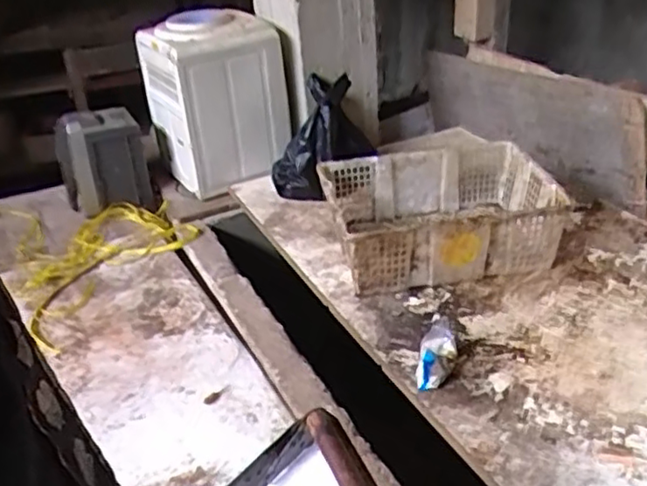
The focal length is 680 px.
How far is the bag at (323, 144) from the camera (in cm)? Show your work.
Edge pixels: (347, 74), (296, 200)
Real size ~ 31.7 cm
Size in pixels = sqrt((347 - 296)**2 + (200 - 74)**2) = 136 px
Distance from the camera = focal length * real size / size in pixels = 680 * 31.7 / 136 = 158.5 cm
